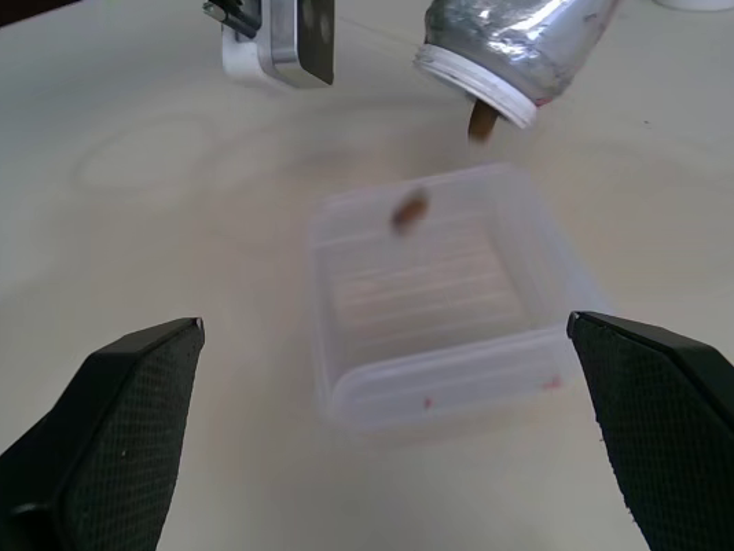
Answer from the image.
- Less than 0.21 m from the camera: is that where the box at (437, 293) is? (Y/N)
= N
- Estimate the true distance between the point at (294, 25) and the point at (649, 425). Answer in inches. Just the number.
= 6
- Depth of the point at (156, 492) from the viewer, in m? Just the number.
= 0.08
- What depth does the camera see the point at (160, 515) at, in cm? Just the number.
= 8
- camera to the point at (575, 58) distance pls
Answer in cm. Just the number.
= 18
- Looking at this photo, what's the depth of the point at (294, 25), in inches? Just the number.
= 7
